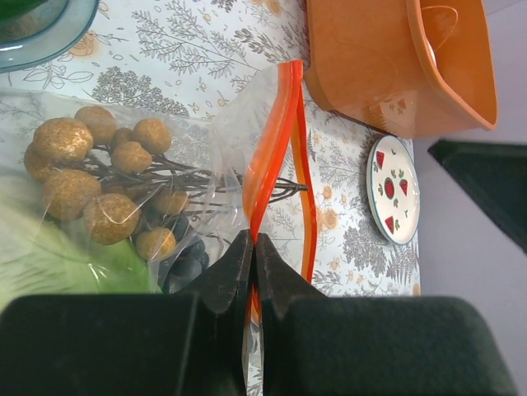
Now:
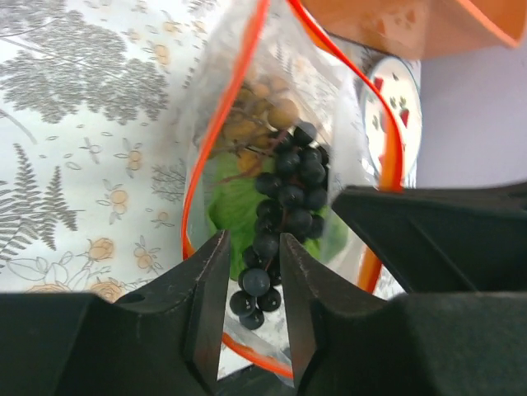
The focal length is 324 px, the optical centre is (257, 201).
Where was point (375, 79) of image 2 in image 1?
[378, 153]
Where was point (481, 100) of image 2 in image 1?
hidden
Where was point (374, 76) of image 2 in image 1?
[376, 151]
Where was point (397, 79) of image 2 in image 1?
[395, 154]
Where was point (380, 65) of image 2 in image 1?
[380, 142]
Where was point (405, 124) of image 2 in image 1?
[405, 193]
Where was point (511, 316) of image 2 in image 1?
on the gripper
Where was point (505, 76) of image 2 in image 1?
hidden
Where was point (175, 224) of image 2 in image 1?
hidden
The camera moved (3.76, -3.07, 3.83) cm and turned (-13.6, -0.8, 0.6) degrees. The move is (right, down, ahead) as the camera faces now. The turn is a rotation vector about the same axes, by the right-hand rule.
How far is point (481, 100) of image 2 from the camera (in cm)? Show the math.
Same point in image 1: hidden, so can't triangulate
Depth by eye ~ 60.3 cm
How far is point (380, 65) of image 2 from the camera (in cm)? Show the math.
Same point in image 1: (380, 142)
Lens distortion: small
With the camera's turn undone = (380, 142) rotated by (13.6, 0.8, -0.6) degrees = (394, 55)
Disparity in x = 394 - 380 = 14 px
Pixels from centre = 394 - 257 = 137 px
Depth = (focal length * move right - pixels from centre * move ahead) / disparity = (324 * 3.76 - 137 * 3.83) / 14 = (1218.24 - 524.71) / 14 = 693.53 / 14 = 49.5 cm
